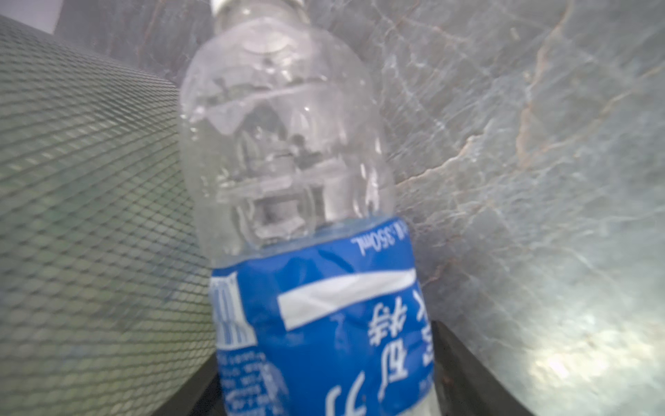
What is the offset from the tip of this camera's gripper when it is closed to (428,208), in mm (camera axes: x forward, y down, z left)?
(1, -49, -38)

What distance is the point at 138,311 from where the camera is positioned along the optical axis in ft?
0.273

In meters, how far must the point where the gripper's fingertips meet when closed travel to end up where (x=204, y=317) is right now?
0.060

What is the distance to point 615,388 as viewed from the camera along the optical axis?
7.4 centimetres

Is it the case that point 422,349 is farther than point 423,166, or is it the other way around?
point 423,166

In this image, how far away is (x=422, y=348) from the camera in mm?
61

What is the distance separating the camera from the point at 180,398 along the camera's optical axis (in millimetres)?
60

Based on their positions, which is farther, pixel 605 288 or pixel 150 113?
pixel 150 113

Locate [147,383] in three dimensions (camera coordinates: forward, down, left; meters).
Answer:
(0.087, 0.063, 0.071)

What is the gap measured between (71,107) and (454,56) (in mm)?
138

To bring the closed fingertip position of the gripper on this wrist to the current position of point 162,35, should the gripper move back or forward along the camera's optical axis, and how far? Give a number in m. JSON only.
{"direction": "forward", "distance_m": 0.072}

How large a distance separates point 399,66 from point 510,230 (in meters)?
0.072

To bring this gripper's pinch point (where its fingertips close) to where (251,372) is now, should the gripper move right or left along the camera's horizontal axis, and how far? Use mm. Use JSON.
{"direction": "left", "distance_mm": 19}

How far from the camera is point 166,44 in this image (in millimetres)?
165

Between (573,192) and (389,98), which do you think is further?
(389,98)

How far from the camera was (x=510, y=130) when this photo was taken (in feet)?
0.265

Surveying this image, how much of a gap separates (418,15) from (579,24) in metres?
0.050

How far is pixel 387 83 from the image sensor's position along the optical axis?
0.098 metres

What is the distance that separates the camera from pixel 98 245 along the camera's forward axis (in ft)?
0.250

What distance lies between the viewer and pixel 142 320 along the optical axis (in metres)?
0.084

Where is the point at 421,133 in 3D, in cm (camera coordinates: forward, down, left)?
(9.4, -2.7, -3.4)

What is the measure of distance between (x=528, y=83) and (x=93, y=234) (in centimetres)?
15.0

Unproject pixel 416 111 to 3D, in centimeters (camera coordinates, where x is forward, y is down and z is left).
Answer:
(9.4, -3.5, -3.2)

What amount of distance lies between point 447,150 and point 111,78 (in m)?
0.147
